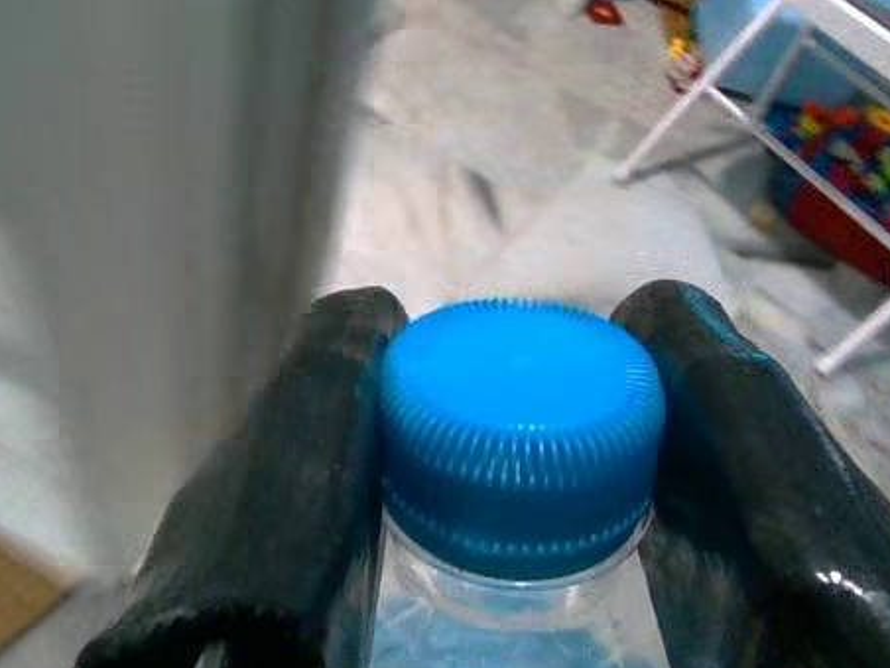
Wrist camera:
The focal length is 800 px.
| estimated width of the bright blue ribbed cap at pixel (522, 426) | 2.5 cm |
